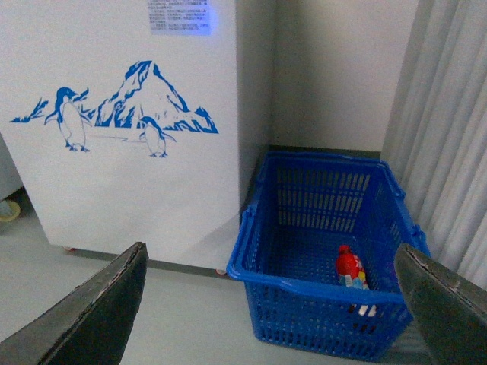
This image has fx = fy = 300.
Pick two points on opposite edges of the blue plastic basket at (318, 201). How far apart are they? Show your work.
Physical size ≈ 47.5 cm
Opposite edges: (304, 349), (355, 158)
Apparent size = sqrt((355 - 304)^2 + (349 - 158)^2) = 198 px
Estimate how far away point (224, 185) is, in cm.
60.4
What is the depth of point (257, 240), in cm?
65.0
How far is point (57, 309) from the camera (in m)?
0.070
